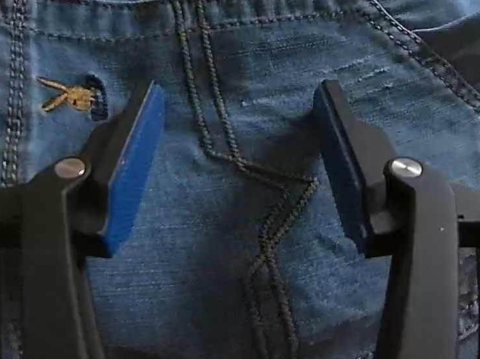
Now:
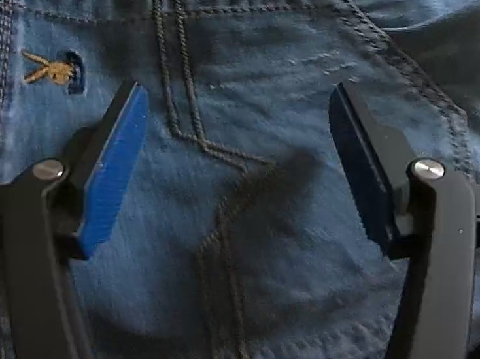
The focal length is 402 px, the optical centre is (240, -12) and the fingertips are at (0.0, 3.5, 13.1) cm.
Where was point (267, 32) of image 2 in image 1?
[296, 42]
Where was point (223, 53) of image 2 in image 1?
[252, 67]
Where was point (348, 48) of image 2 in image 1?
[380, 53]
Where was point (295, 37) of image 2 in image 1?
[325, 45]
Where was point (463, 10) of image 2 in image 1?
out of view
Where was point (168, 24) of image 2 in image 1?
[192, 40]
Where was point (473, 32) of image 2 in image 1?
out of view
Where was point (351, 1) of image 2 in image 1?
[379, 4]
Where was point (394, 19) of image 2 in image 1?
[423, 20]
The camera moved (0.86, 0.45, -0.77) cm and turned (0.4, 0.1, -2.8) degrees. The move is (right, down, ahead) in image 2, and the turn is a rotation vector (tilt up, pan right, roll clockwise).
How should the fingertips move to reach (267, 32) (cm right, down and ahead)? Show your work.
In image 1: (296, 42)
Lens distortion: small
Without the rotation = (296, 42) rotated by (-0.4, -0.1, 2.8) degrees = (293, 48)
Parallax in x = 293 − 267 = 26 px
Pixels from centre = 293 − 240 = 53 px
Depth = (focal length × move right − pixels from centre × move ahead) / parallax = (402 × 0.86 − 53 × (-0.77)) / 26 = (345.72 − (-40.81)) / 26 = 386.53 / 26 = 14.9 cm
Right of the camera = (x − centre x) × depth / focal length = (267 − 240) × 14.9 / 402 = 1.0 cm
Down from the camera = (y − centre y) × depth / focal length = (32 − (-12)) × 14.9 / 402 = 1.6 cm
Offset = (right, down, depth) − fingertips = (1.0, 1.6, 14.9) − (0.0, 3.5, 13.1) = (1.0, -1.9, 1.8) cm
Between the fingers? no
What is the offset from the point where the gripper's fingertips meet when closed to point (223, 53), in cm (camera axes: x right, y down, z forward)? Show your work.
In image 1: (252, 67)
Lens distortion: small
Without the rotation = (252, 67) rotated by (-0.4, -0.1, 2.8) degrees = (247, 70)
Parallax in x = 247 − 223 = 24 px
Pixels from centre = 247 − 240 = 7 px
Depth = (focal length × move right − pixels from centre × move ahead) / parallax = (402 × 0.86 − 7 × (-0.77)) / 24 = (345.72 − (-5.39)) / 24 = 351.11 / 24 = 14.6 cm
Right of the camera = (x − centre x) × depth / focal length = (223 − 240) × 14.6 / 402 = -0.6 cm
Down from the camera = (y − centre y) × depth / focal length = (53 − (-12)) × 14.6 / 402 = 2.4 cm
Offset = (right, down, depth) − fingertips = (-0.6, 2.4, 14.6) − (0.0, 3.5, 13.1) = (-0.6, -1.1, 1.5) cm
Between the fingers? no
